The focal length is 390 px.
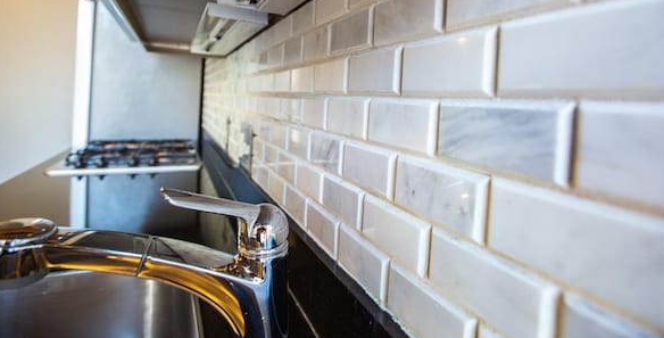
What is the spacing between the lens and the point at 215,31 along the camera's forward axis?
4.20 feet

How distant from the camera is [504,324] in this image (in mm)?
317

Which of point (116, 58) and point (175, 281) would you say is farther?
point (116, 58)

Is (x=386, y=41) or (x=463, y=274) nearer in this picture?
(x=463, y=274)

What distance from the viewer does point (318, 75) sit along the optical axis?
0.71 metres

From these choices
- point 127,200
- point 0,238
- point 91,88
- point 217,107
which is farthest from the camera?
point 91,88

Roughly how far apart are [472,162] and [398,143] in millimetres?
131

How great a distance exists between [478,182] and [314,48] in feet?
1.60

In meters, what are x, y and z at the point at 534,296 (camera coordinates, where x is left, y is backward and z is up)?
(-0.15, -0.29, -0.09)

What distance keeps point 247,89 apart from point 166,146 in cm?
119

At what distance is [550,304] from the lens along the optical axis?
28cm

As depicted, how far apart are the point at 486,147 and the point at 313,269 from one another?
414 millimetres

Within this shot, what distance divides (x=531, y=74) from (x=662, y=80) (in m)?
0.09

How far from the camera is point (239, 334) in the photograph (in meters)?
0.55

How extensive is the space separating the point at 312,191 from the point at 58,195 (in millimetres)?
1136

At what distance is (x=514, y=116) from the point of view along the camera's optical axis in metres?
0.31

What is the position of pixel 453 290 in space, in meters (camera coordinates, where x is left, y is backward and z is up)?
(-0.12, -0.37, -0.12)

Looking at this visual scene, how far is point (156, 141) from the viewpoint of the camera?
2.56 meters

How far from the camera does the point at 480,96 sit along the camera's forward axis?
34 centimetres

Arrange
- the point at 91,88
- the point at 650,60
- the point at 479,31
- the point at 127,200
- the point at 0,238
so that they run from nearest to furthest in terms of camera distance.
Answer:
the point at 650,60 < the point at 479,31 < the point at 0,238 < the point at 127,200 < the point at 91,88

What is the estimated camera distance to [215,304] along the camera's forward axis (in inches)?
21.4

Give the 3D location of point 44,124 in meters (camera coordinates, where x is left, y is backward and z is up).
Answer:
(2.07, -2.81, 0.32)

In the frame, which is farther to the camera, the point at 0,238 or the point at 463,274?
the point at 0,238
